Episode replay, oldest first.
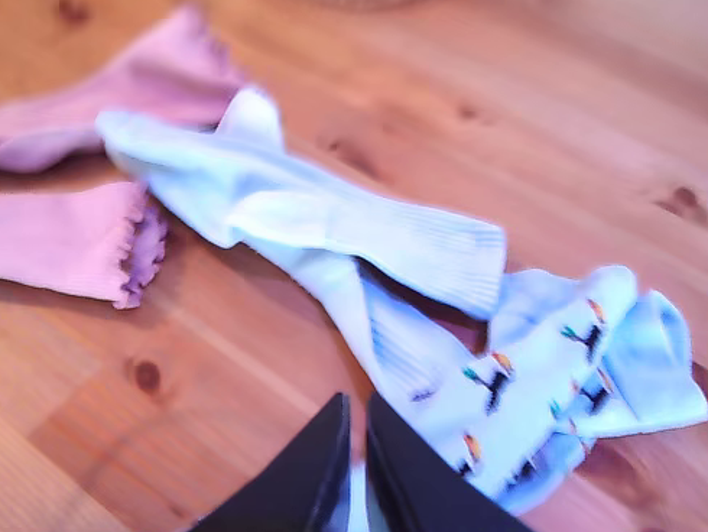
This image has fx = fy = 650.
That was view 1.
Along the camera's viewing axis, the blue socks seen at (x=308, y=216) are 32 cm out.
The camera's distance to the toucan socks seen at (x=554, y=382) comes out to 28 cm.
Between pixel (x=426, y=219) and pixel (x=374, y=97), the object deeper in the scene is pixel (x=374, y=97).
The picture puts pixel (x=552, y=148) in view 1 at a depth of 43 cm.
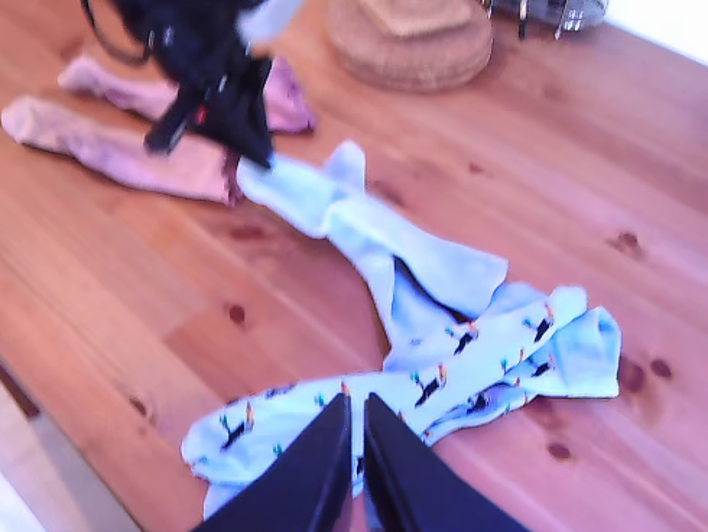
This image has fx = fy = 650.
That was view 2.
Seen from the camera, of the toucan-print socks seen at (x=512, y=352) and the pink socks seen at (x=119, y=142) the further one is the pink socks.
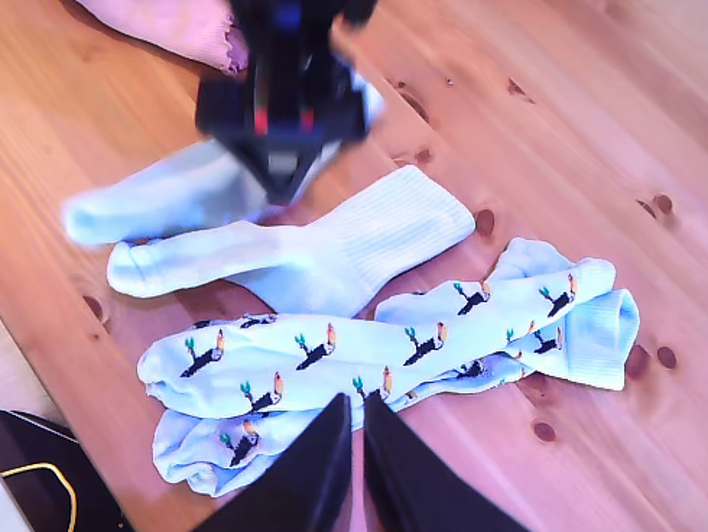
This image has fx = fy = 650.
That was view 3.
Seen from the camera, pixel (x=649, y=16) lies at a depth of 61 cm.
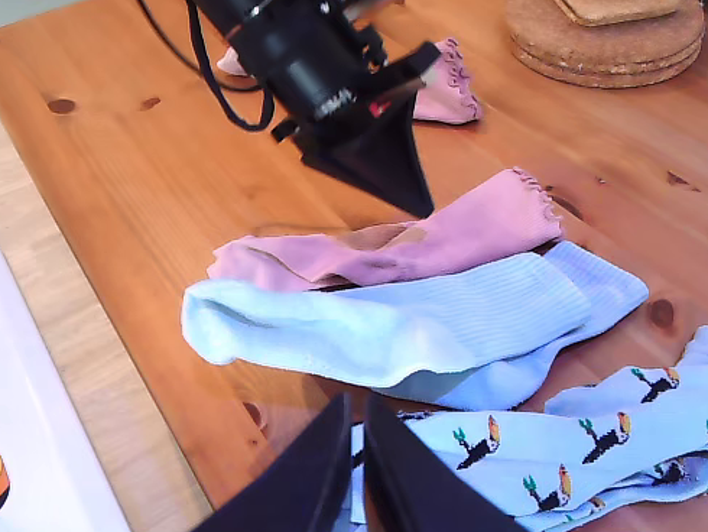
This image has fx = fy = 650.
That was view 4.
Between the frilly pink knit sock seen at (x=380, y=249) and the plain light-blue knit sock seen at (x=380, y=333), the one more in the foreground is the plain light-blue knit sock.
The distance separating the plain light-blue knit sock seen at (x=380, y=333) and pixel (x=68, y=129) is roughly 40 cm.
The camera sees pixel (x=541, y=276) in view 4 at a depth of 41 cm.
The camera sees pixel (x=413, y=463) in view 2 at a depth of 10 cm.
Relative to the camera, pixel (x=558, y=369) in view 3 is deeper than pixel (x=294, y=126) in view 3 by 18 cm.
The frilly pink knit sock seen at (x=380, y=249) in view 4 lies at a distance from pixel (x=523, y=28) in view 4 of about 31 cm.
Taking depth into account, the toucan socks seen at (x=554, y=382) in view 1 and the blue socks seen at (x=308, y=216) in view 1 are 14 cm apart.
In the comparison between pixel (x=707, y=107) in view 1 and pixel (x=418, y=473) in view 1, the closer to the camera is pixel (x=418, y=473) in view 1.
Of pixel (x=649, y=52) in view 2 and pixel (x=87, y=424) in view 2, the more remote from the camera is pixel (x=649, y=52) in view 2.
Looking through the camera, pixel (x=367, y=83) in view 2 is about 69 cm away.
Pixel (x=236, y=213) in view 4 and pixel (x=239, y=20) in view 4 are 19 cm apart.
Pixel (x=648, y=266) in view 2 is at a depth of 54 cm.
